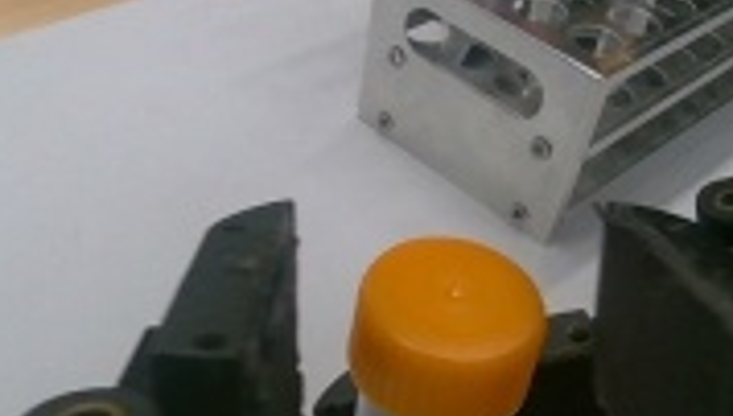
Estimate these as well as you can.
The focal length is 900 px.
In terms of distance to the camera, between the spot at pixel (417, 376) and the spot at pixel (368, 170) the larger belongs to the spot at pixel (368, 170).
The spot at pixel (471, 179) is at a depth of 347 mm.
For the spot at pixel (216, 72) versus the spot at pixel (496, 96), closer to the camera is the spot at pixel (496, 96).
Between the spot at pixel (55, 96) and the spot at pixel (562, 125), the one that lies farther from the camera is the spot at pixel (55, 96).
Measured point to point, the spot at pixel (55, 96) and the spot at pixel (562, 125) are 205 mm apart.
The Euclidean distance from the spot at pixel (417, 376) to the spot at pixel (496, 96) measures 238 mm.
